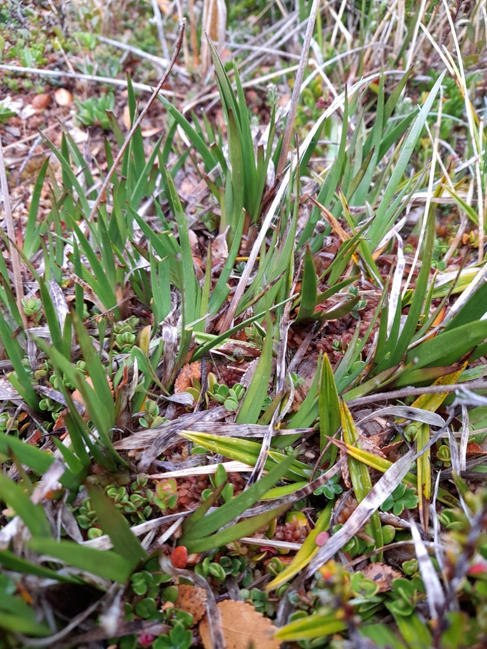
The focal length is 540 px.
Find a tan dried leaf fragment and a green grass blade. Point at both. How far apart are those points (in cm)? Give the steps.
Tan dried leaf fragment: at (381, 575), depth: about 20.0 cm
Green grass blade: at (401, 168), depth: about 26.8 cm
Offset in the image plane: about 17.1 cm
Depth offset = 26.8 - 20.0 = 6.8 cm
Distance = sqrt(offset in the image plane^2 + depth offset^2) = sqrt(17.1^2 + 6.8^2) = 18.4 cm
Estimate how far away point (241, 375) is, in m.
0.246
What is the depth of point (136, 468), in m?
0.213
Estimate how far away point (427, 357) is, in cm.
21.8
